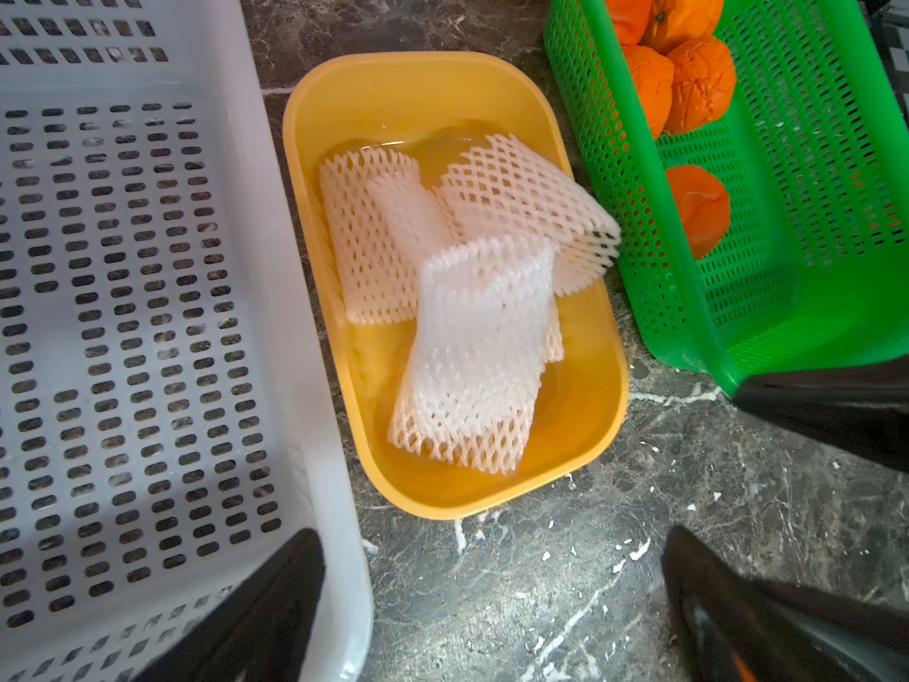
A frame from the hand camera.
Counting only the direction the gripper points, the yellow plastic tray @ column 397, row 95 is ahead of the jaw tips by twenty-two centimetres.
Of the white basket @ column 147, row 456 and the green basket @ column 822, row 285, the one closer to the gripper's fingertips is the white basket.
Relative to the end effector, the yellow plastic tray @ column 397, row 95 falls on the left.
